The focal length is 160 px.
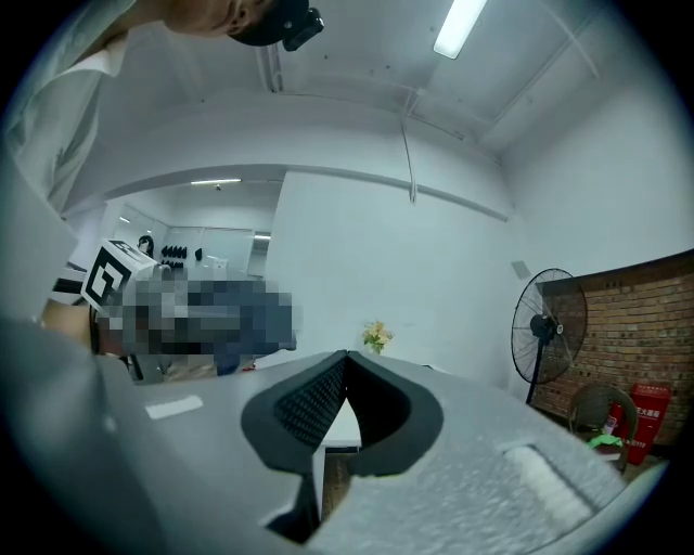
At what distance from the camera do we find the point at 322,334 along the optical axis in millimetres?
994

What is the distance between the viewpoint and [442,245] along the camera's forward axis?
1183 mm

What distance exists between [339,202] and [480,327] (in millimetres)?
1535

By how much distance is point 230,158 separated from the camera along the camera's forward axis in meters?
1.04

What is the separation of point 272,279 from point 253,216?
8.381 ft

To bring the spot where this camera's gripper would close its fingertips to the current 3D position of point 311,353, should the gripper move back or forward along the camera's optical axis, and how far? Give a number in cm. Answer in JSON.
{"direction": "forward", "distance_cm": 86.1}

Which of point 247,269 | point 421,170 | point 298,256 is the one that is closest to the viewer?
point 298,256

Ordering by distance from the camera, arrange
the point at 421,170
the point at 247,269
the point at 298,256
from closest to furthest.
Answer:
the point at 298,256, the point at 421,170, the point at 247,269

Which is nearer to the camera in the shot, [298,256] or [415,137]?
[298,256]

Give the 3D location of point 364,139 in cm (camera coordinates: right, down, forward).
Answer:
(14.6, -118.5, 119.6)

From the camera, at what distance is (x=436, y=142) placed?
1292mm

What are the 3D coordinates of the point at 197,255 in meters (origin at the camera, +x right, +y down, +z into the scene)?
(-3.247, -0.408, 2.795)

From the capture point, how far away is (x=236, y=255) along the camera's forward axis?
2908 millimetres

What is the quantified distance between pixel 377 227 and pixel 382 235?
0.07m

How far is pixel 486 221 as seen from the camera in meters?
1.30

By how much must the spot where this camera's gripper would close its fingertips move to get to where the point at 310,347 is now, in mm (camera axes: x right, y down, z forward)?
(-231, 412, 868)

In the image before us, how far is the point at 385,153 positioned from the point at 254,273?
3.01 m

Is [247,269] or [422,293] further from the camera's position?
[247,269]

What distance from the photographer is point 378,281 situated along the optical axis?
108.1cm

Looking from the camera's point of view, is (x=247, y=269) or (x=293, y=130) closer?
(x=293, y=130)

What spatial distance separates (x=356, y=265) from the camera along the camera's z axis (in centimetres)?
107.8

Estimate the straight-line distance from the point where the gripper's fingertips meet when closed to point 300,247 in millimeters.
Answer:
1020

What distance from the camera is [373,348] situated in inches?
30.99

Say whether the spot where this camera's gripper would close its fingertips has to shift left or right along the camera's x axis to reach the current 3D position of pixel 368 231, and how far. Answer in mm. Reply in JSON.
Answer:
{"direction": "right", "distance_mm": 146}

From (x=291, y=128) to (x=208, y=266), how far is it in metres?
3.15

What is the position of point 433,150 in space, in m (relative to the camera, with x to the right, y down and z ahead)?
(0.829, -1.212, 1.268)

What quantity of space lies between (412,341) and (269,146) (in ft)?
6.22
